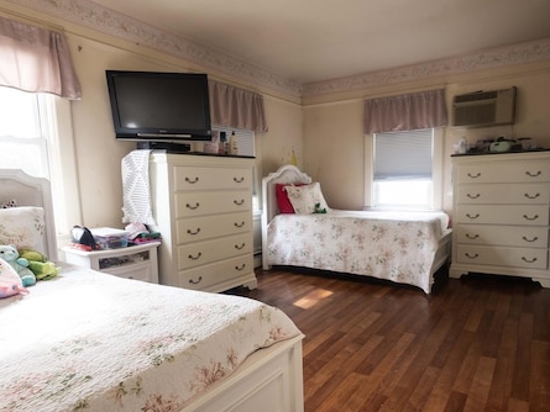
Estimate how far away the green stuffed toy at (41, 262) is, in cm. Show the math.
Endpoints: (24, 248), (51, 278)
Real span: about 19.1 cm
Span in pixels = sqrt((51 - 24)^2 + (278 - 248)^2) = 40 px
Focal length: about 370 px
Depth = focal length * real span / span in pixels = 370 * 19.1 / 40 = 176.7 cm
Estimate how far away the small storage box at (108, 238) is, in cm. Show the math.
Endpoints: (94, 239), (127, 236)
Real span: about 21.7 cm
Span in pixels = sqrt((127 - 94)^2 + (239 - 236)^2) = 33 px
Depth = focal length * real span / span in pixels = 370 * 21.7 / 33 = 243.3 cm
